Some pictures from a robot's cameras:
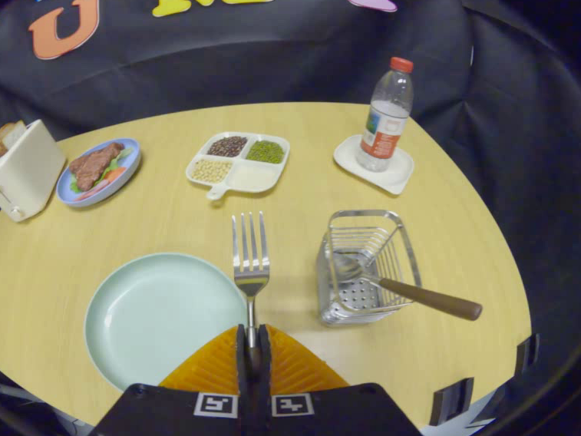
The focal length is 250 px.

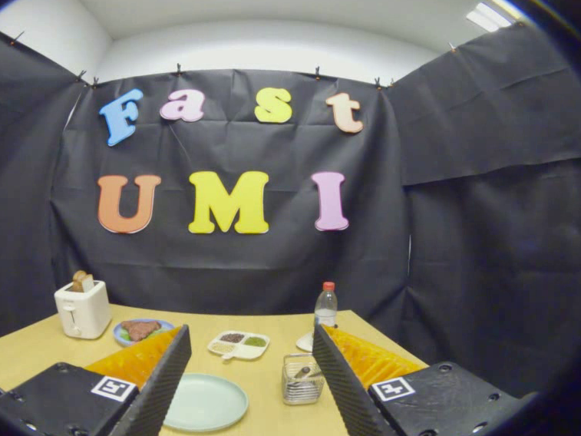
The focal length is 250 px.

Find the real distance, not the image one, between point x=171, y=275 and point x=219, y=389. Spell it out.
Seventy-two centimetres.
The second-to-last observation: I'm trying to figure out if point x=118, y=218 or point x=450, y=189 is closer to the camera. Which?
Point x=118, y=218.
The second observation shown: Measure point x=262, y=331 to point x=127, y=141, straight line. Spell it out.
One hundred sixteen centimetres.
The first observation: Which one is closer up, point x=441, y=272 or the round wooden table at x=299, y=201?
Point x=441, y=272.
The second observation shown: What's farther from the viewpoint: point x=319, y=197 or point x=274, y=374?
Point x=319, y=197.
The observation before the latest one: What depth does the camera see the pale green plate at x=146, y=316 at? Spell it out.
Twenty-two centimetres.
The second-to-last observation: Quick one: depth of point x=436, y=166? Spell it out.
Forty-four centimetres.
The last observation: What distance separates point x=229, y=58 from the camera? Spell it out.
One hundred fourteen centimetres.
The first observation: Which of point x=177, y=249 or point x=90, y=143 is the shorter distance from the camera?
Point x=177, y=249.
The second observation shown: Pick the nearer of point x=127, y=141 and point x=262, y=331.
Point x=262, y=331.
